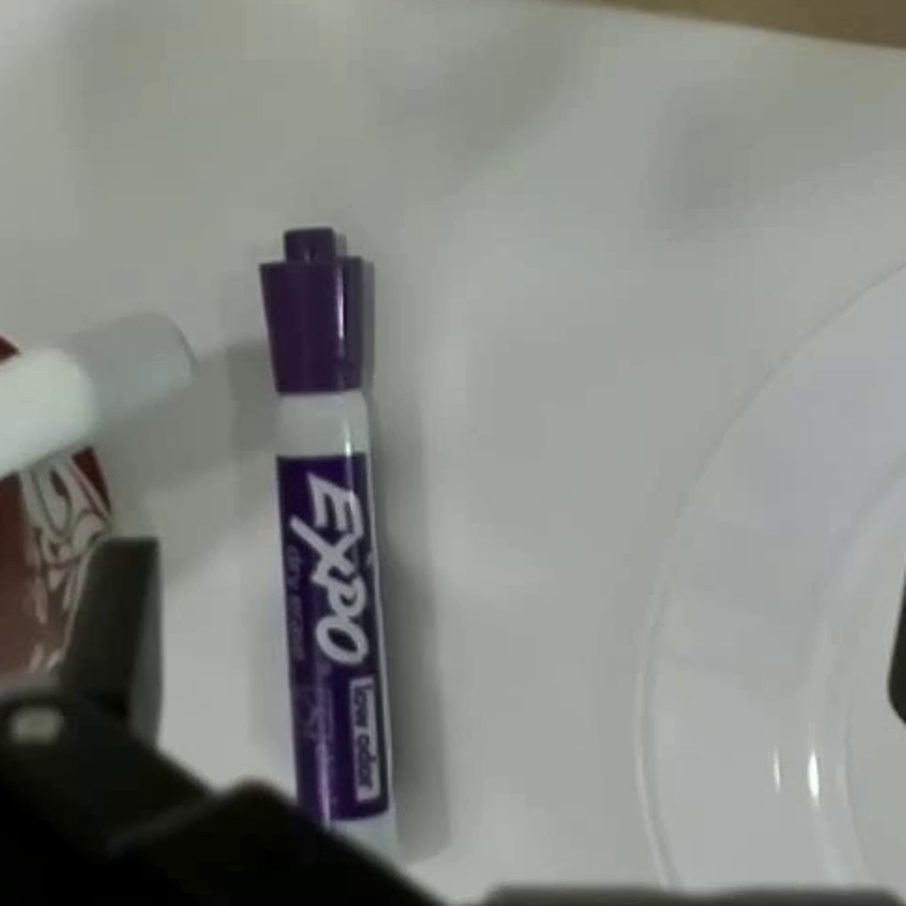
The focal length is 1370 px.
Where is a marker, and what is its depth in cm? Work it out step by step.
Location: (330, 563)
Edge pixels: (278, 542), (376, 537)
Size in the image = √((376 − 278)² + (542 − 537)²) = 98 px
Physical size ≈ 1.7 cm
Distance from the camera = focal length × physical size / size in the image = 1370 × 1.7 / 98 = 23.8 cm
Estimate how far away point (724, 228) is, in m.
0.24
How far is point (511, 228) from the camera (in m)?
0.24
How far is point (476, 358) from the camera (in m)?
0.25
